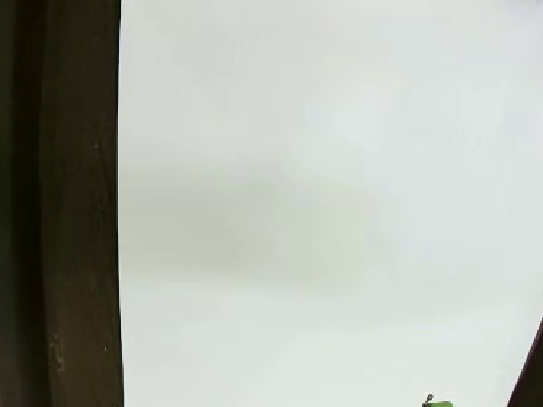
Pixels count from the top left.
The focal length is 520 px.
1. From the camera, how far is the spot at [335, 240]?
~21.1 centimetres.
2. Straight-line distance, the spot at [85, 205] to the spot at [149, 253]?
~3.1 centimetres.
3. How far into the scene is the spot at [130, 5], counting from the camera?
~16.4 centimetres.
